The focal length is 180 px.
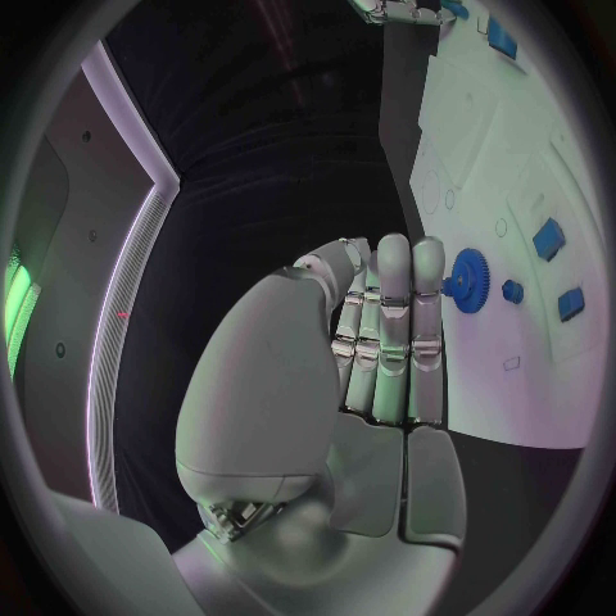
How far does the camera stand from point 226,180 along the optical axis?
106.3 centimetres

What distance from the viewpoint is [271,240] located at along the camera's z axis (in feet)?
2.723

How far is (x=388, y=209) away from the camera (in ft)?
2.330

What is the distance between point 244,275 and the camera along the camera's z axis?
32.44 inches

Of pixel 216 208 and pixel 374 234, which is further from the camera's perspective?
pixel 216 208

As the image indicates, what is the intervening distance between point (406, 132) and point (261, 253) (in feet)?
2.374

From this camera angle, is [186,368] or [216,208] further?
[216,208]

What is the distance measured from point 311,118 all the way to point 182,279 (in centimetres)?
120.0

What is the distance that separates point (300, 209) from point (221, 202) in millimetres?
627

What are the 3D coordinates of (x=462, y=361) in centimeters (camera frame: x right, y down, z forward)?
(19.8, 5.5, 17.0)

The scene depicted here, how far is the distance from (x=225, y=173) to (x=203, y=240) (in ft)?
1.600

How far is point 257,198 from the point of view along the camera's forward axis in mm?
926

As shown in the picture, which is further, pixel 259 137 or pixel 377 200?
pixel 259 137

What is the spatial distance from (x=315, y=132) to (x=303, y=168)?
10.23 inches

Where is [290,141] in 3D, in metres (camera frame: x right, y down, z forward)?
(-0.132, -0.887, 0.952)

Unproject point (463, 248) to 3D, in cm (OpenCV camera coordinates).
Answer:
(18.9, -5.9, 16.0)

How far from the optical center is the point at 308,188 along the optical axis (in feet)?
2.763

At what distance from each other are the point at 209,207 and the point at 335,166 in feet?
2.923

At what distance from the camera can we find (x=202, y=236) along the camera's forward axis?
99.2 centimetres

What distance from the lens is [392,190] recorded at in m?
0.726

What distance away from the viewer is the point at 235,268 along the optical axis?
2.786ft
